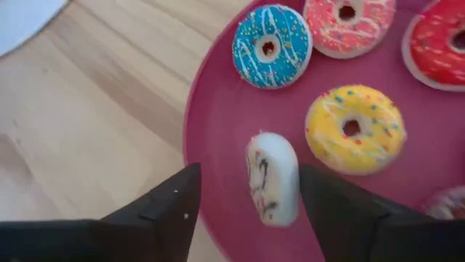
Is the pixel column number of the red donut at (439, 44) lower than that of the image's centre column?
No.
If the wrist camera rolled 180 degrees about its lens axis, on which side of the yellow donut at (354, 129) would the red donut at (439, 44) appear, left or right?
Left.
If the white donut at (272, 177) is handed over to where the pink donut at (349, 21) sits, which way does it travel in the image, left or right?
Right.
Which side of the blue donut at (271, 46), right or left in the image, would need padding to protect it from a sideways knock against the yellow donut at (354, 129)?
Right.
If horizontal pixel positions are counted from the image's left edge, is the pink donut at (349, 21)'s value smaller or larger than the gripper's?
Larger.
